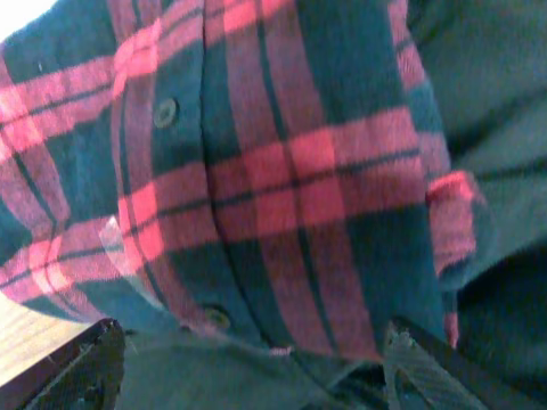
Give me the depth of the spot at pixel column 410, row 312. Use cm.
Around 11cm.
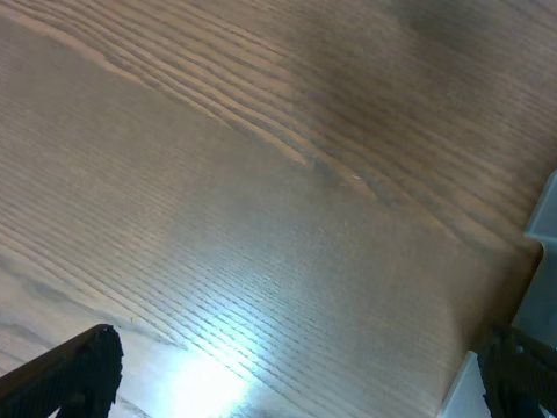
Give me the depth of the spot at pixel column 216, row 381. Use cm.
Around 31cm.
